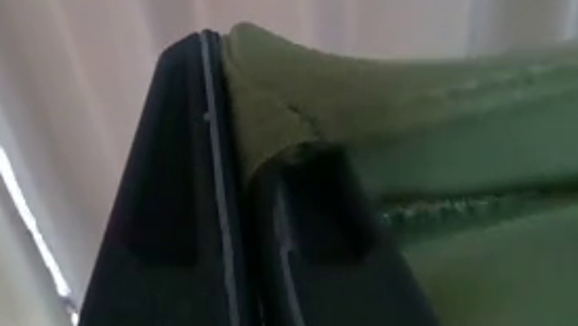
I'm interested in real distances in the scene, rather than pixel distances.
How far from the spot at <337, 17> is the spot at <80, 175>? 364 millimetres.
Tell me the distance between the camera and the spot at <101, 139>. 799 millimetres.
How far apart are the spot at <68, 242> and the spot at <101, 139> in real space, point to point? 157 millimetres.
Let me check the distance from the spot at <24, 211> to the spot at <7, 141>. 113 millimetres.
